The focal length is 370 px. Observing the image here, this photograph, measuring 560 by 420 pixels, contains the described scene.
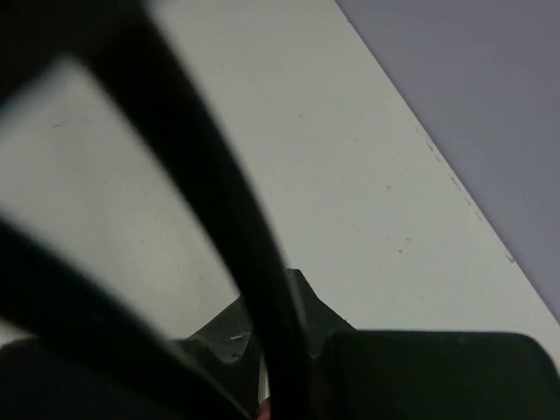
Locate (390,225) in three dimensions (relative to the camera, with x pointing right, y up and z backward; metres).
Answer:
(0.163, -0.024, -0.543)

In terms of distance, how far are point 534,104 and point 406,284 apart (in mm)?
319

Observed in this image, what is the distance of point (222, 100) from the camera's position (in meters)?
0.549

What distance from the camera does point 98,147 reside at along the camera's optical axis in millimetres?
446

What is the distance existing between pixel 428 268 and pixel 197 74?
448 millimetres

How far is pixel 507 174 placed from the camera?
1.906 ft

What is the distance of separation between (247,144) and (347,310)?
0.263m

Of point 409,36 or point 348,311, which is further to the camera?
point 409,36

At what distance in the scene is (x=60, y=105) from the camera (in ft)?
1.494

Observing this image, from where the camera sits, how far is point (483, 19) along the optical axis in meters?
0.555

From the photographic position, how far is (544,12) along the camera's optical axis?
1.608 feet

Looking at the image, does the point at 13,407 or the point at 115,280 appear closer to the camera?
the point at 13,407

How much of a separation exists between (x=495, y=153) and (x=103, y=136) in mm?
581

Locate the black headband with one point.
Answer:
(210, 196)

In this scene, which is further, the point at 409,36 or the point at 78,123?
the point at 409,36

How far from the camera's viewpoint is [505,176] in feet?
1.912

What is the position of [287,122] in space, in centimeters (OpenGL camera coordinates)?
(1.2, 13.6, -57.3)

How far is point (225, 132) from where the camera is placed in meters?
0.523
